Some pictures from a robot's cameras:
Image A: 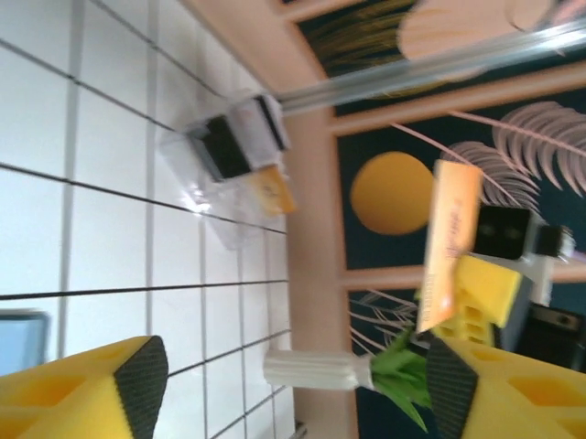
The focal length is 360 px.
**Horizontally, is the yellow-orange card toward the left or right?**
right

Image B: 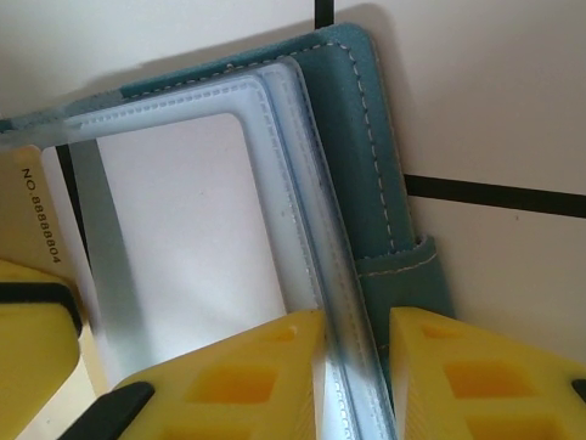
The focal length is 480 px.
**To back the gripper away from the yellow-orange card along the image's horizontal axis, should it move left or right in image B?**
right

